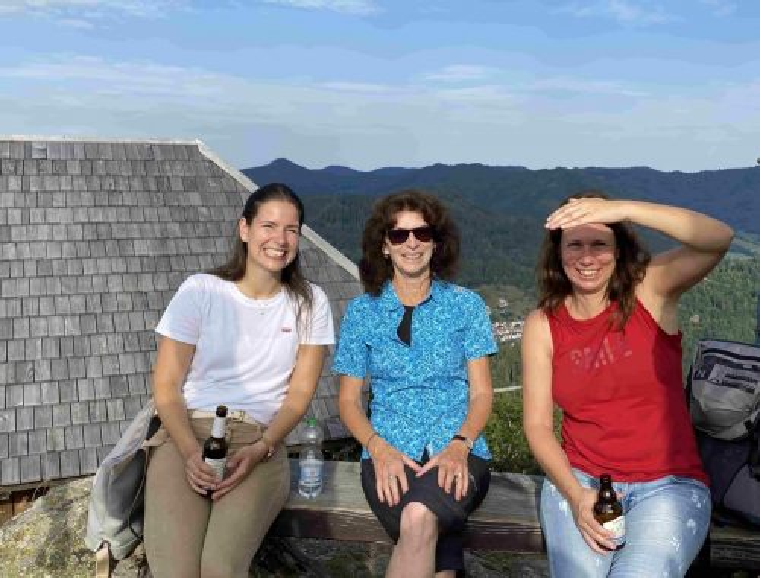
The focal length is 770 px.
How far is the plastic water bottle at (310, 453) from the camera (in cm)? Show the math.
Endpoints: (313, 417), (309, 498)
Real size ≈ 38.4 cm
Apparent size = √((313 - 309)² + (498 - 417)²) = 81 px
Distance from the camera = focal length × real size / apparent size = 770 × 38.4 / 81 = 365.0 cm
